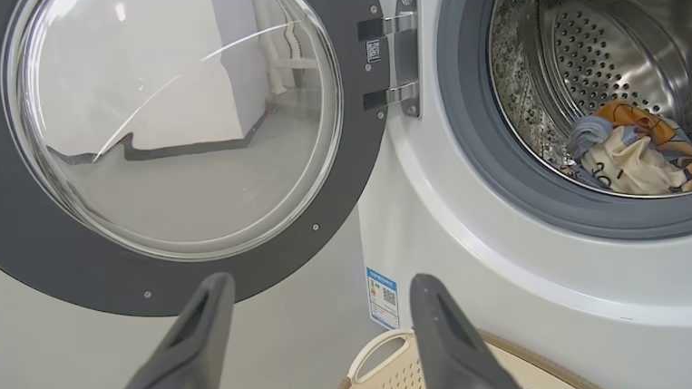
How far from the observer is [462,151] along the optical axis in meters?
0.497

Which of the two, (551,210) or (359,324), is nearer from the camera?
(551,210)

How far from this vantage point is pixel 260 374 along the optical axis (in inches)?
26.14

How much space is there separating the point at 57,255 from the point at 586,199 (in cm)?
49.9

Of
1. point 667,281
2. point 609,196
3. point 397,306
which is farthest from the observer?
point 397,306

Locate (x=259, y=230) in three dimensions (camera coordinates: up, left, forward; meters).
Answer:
(-0.032, 0.075, 0.386)

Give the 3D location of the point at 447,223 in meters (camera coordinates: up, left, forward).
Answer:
(-0.035, -0.119, 0.531)

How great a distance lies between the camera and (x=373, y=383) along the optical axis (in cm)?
50.5

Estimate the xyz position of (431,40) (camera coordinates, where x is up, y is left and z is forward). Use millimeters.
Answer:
(158, -87, 471)

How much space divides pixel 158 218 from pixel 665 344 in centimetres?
44.0

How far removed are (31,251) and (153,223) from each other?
0.434 feet

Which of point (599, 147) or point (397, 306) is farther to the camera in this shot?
point (397, 306)

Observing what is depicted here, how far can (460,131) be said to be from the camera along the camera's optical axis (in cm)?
48.9

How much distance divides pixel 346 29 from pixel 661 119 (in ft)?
1.122

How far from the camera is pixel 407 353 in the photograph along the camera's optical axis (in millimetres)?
536

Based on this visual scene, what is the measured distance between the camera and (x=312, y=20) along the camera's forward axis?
36.9cm

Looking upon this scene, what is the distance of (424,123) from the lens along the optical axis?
20.37 inches

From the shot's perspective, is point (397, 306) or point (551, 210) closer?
point (551, 210)

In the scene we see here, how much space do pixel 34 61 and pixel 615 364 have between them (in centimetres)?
56.2

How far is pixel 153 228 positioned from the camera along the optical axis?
0.340 meters

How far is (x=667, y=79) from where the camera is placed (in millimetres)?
622

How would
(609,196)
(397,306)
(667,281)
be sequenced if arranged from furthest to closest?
(397,306)
(609,196)
(667,281)

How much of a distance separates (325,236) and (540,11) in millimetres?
464
